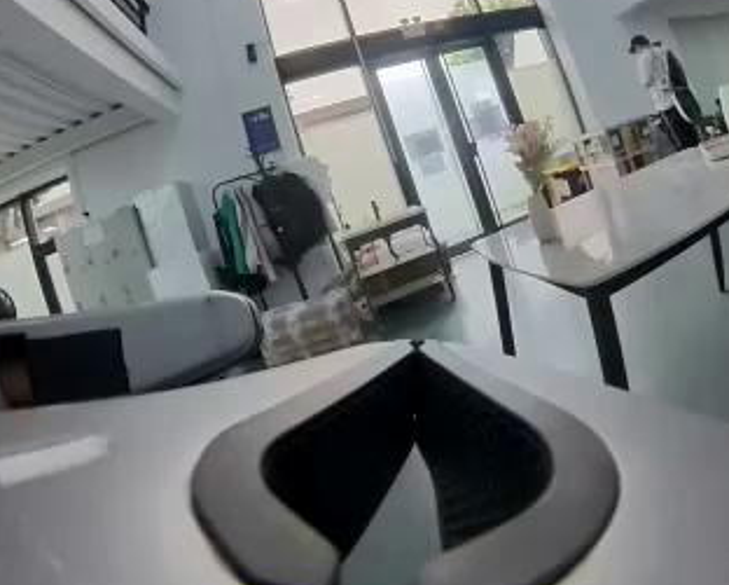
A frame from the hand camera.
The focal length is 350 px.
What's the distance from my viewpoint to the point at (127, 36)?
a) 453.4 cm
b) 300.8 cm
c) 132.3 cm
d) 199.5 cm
d
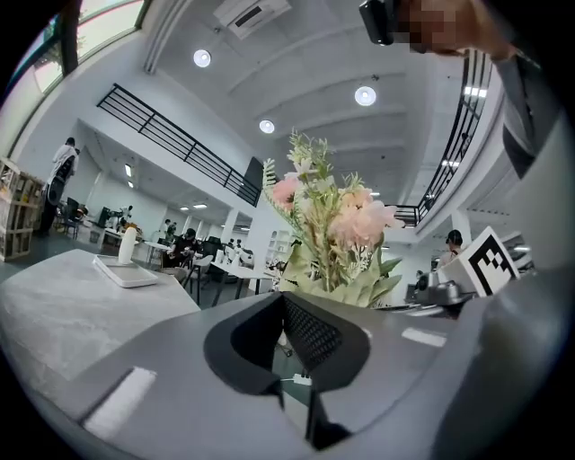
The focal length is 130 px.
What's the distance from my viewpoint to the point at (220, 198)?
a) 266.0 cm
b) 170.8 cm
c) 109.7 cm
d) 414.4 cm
d
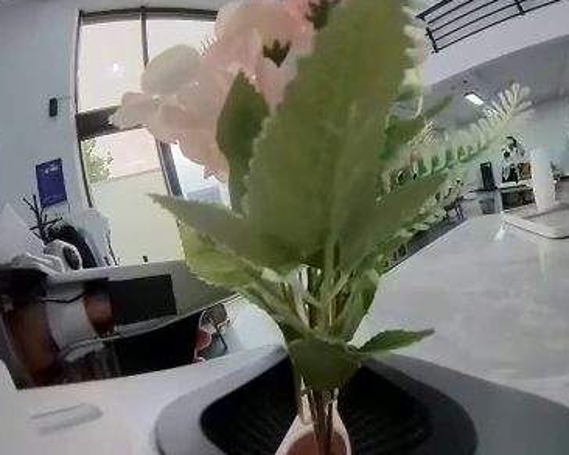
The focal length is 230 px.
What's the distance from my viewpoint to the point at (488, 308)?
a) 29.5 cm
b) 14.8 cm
a
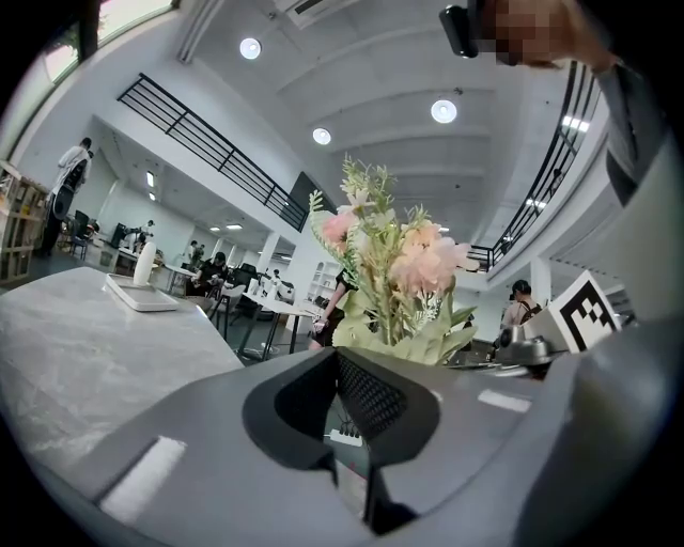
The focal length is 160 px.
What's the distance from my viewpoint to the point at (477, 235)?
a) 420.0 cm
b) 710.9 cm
b
